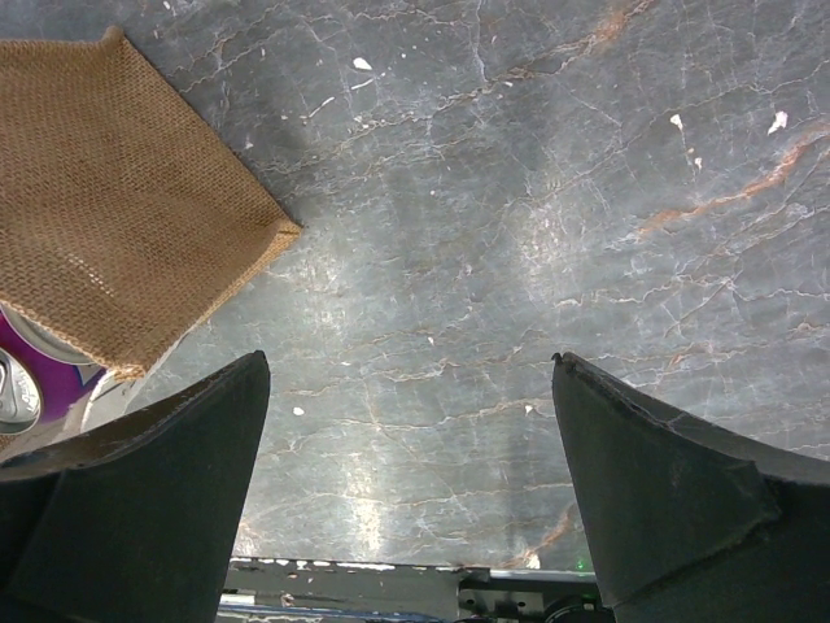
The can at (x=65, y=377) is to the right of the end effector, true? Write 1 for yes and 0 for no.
0
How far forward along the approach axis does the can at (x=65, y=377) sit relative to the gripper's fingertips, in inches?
1.6 inches
